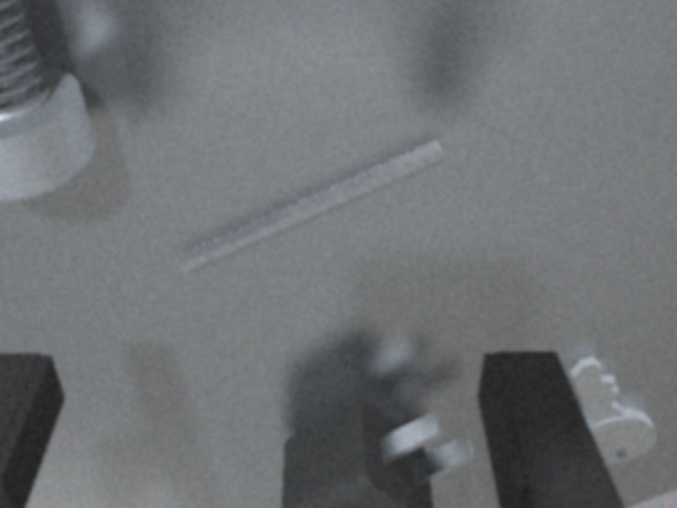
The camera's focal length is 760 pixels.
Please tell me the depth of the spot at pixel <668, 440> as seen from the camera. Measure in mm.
203

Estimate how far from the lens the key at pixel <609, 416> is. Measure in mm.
192

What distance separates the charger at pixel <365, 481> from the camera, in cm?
17.2

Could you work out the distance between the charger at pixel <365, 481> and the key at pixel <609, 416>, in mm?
66

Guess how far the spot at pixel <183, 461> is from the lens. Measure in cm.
20.7

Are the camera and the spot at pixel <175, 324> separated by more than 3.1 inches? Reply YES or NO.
YES

